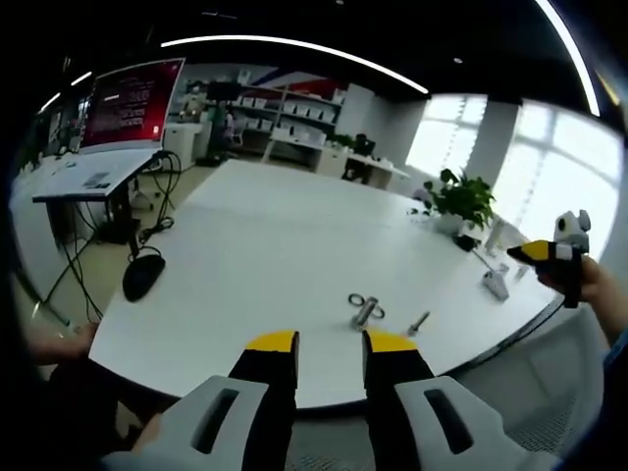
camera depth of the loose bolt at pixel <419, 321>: 34 centimeters
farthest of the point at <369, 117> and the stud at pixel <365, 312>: the point at <369, 117>
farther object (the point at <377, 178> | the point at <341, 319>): the point at <377, 178>
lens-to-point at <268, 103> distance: 451 centimeters
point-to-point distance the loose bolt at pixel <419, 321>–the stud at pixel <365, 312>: 11 centimeters
